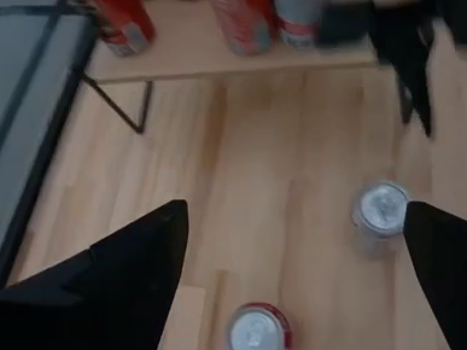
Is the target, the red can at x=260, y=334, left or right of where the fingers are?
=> left
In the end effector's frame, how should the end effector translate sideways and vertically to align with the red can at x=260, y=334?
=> left by 15 mm / down by 220 mm
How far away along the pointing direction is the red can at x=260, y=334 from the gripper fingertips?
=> 180 mm
